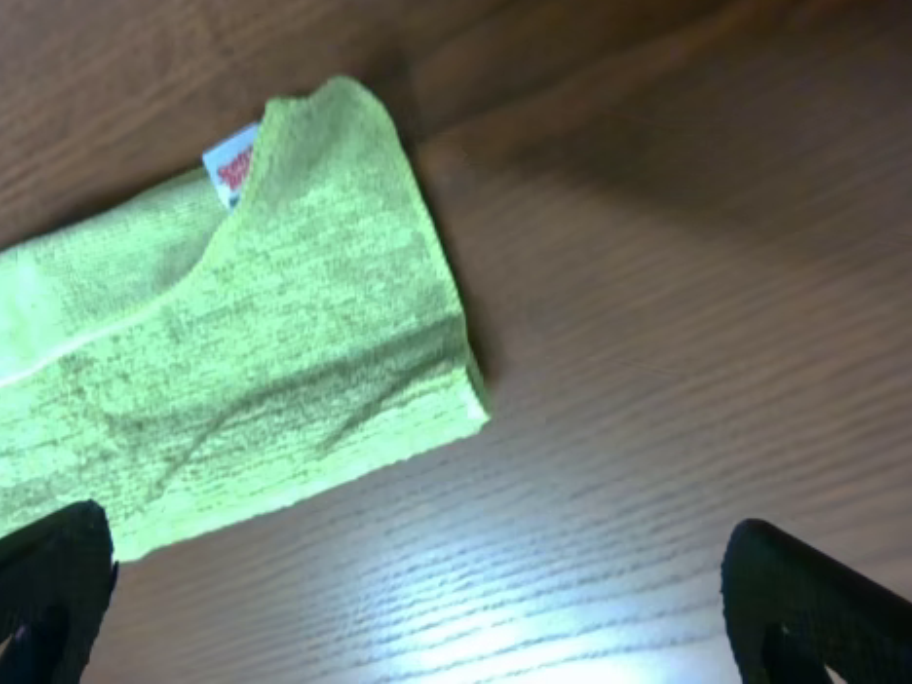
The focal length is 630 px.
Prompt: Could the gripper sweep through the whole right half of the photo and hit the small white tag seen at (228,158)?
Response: no

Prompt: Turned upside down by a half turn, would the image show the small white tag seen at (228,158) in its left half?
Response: no

